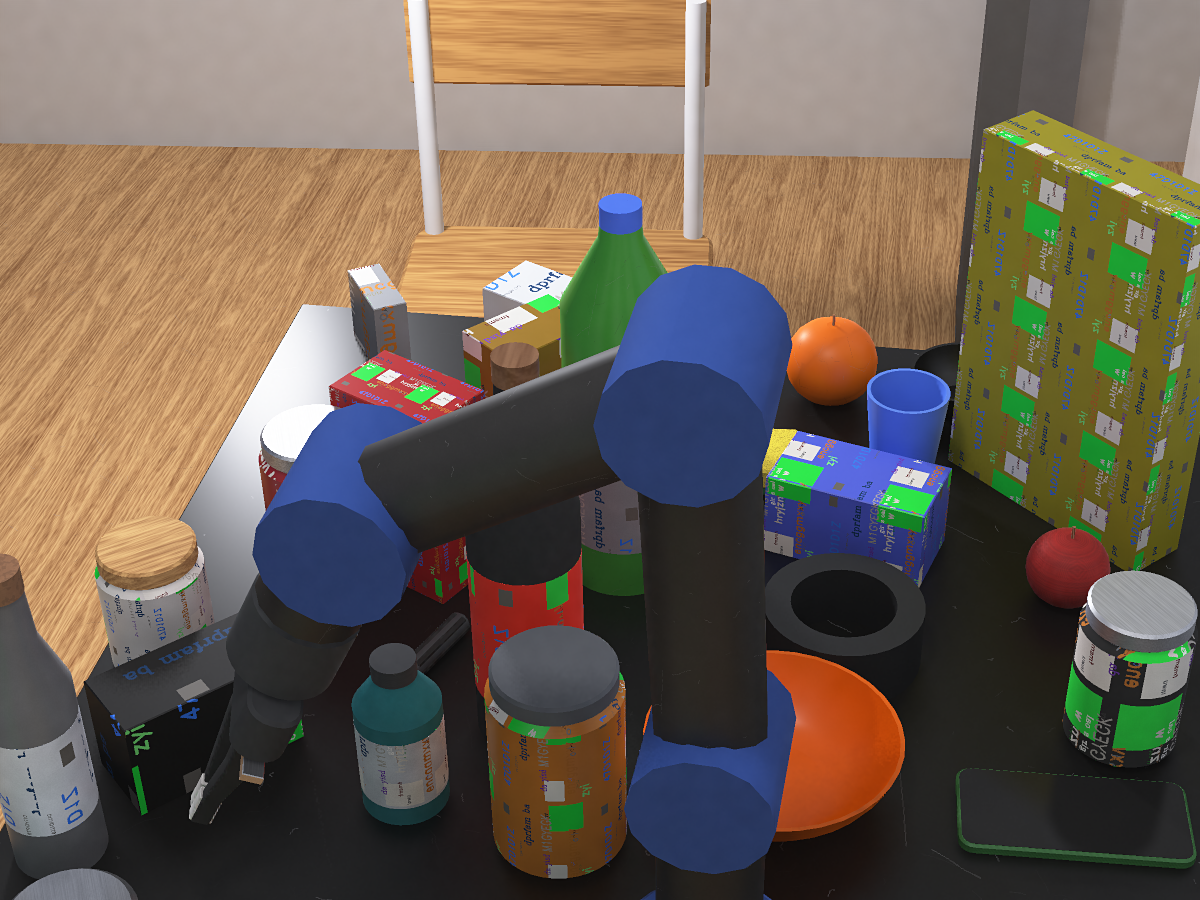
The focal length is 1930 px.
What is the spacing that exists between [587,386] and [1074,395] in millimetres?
649

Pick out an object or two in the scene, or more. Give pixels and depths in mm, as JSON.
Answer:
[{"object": "cup", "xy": [907, 413], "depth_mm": 1495}, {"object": "jar", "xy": [1130, 669], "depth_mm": 1253}]

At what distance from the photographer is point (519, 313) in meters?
1.522

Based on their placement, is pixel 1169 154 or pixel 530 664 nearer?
pixel 530 664

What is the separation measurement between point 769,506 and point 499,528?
1.073ft

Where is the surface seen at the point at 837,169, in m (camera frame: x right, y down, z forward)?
(0.491, -0.580, 3.995)

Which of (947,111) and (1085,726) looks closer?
(1085,726)

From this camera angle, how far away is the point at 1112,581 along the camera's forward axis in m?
1.286

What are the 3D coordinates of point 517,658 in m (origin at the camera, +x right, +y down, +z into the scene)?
(-0.051, 0.128, 1.189)

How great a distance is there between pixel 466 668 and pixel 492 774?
19.7 centimetres

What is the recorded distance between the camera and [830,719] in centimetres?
132.9

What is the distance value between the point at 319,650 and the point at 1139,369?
66.6 centimetres

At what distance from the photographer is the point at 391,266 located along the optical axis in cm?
369.1

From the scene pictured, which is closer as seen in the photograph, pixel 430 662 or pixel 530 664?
pixel 530 664

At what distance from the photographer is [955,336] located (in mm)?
3416

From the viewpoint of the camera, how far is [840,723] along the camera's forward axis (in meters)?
1.324

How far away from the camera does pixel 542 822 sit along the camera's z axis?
1.200 m

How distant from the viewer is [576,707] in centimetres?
115.3
